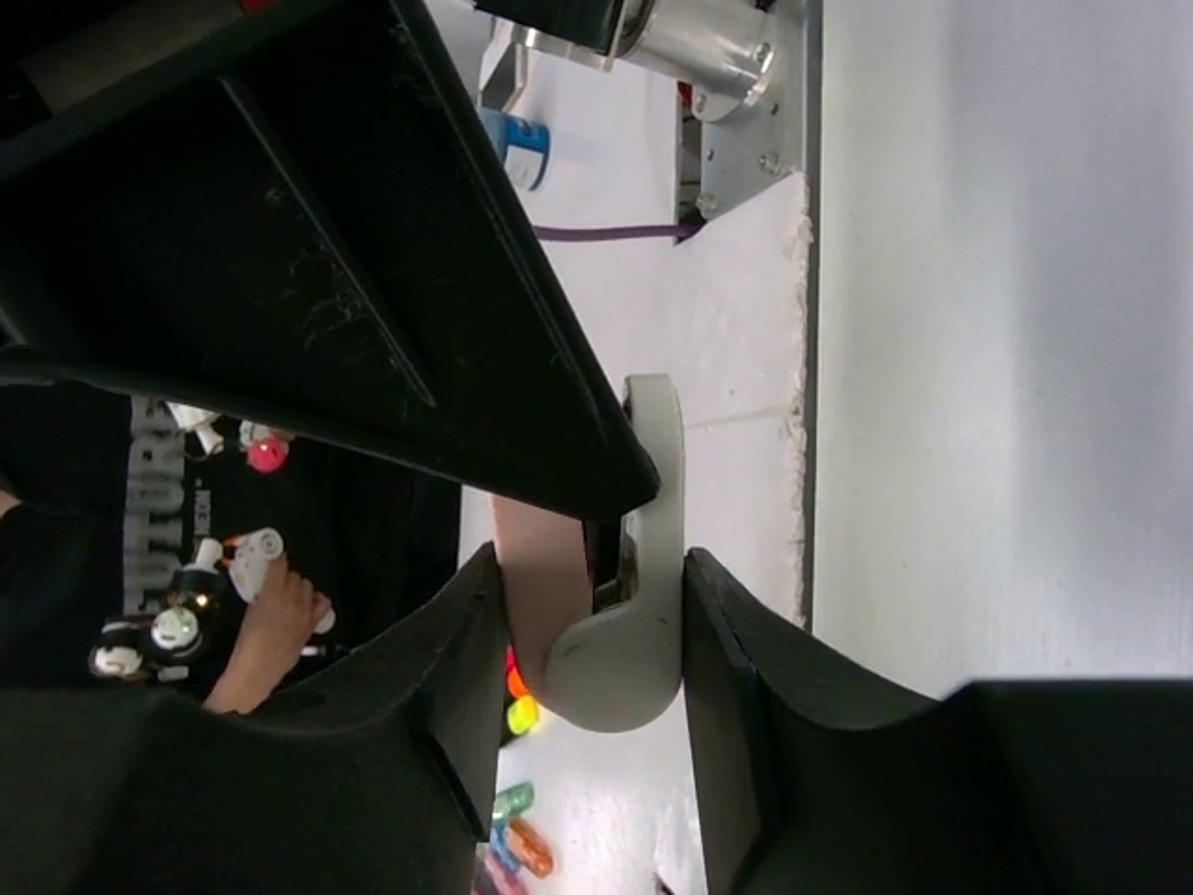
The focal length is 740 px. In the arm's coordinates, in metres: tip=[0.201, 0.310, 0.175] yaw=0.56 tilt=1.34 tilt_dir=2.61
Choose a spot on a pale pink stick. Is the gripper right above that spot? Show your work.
Pale pink stick: at (541, 545)
Spot straight below the gripper: (1126, 568)
Offset right in the picture ~ 0.014 m (as if seen from straight overhead; perspective puts the point's pixel left of the landing spot)
Offset up in the picture ~ 0.002 m
Picture right, in the arm's axes = (cos(yaw), sin(yaw)) = (cos(0.56), sin(0.56)) = (0.847, 0.531)
Picture up, in the arm's axes = (-sin(yaw), cos(yaw)) = (-0.531, 0.847)
Move = offset right * picture right + offset up * picture up = 0.014 * (0.847, 0.531) + 0.002 * (-0.531, 0.847) = (0.011, 0.009) m
Goal = tip + move = (0.201, 0.310) + (0.011, 0.009) = (0.212, 0.319) m
Distance to move = sqrt(0.011**2 + 0.009**2) = 0.014 m
Lined up (within 0.02 m)? 0.014 < 0.02, so yes
